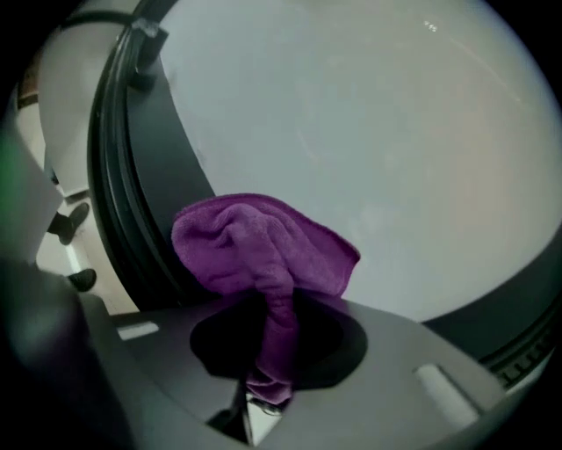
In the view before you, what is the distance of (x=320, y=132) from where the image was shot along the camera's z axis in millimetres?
150

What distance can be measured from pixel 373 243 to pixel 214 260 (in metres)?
0.198

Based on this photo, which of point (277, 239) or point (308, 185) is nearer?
point (277, 239)

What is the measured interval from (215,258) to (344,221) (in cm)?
15.5

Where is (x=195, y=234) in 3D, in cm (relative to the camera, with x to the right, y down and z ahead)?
(-5.8, 0.8, 8.0)

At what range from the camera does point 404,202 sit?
158mm

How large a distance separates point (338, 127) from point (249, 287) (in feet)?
0.687

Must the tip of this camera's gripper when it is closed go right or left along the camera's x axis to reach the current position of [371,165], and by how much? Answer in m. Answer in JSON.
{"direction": "right", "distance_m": 0.131}

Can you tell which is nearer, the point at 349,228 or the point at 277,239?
the point at 277,239

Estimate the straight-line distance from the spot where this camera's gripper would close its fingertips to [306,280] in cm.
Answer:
3.2

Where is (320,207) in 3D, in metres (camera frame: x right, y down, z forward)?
(0.050, -0.019, 0.164)

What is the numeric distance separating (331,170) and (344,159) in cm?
2.5

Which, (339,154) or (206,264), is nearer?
(206,264)

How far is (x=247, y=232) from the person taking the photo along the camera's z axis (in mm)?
82

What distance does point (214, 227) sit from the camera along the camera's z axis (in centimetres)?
8.2

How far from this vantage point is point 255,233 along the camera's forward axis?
82mm

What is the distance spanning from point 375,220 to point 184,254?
0.217 m

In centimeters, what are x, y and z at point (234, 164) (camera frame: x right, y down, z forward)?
(-5.9, -7.3, 15.5)

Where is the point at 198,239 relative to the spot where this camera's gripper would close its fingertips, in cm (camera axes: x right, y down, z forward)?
(-5.0, -4.2, -2.5)

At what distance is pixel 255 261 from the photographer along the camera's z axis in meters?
0.084

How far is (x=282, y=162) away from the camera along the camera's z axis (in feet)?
0.513

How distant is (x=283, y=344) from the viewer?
7.9 centimetres

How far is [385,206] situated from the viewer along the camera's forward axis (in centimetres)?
16.1

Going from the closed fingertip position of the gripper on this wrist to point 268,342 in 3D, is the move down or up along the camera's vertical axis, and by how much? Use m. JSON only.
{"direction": "down", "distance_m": 0.036}
